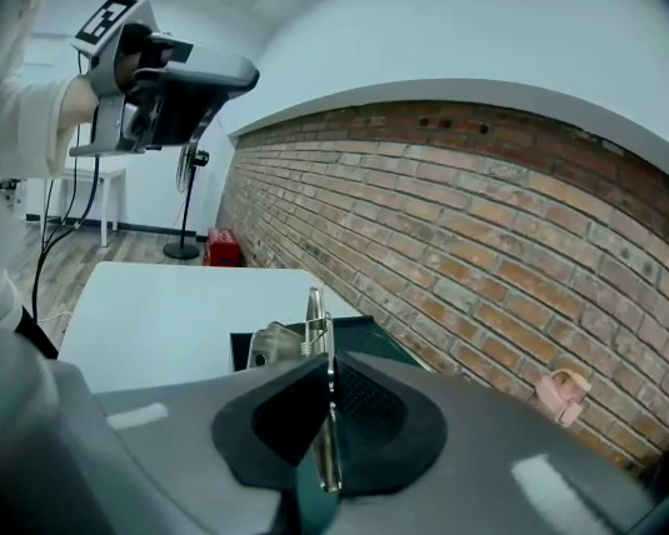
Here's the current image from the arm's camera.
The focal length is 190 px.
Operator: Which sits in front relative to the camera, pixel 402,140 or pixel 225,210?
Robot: Pixel 402,140.
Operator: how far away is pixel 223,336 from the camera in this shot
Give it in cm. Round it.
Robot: ~30 cm.
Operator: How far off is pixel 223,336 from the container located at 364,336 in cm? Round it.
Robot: ~25 cm.
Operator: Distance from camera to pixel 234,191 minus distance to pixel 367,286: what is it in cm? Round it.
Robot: ~109 cm.
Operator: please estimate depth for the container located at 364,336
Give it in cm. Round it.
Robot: ~31 cm.
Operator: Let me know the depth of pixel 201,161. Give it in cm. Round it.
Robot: ~150 cm.
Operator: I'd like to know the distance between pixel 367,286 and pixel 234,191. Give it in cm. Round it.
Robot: ~179 cm.
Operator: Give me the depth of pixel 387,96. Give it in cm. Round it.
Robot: ~51 cm.
